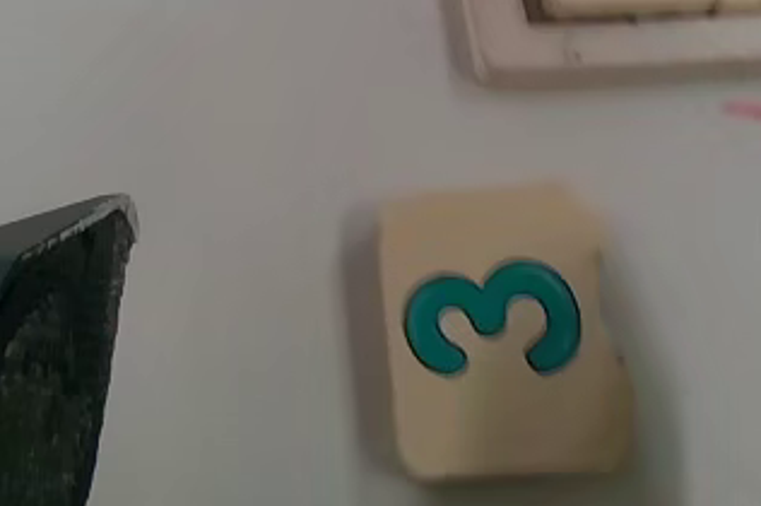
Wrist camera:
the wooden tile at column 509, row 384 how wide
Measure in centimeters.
2.5 centimeters
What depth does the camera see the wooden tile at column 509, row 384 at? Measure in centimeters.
10.8 centimeters
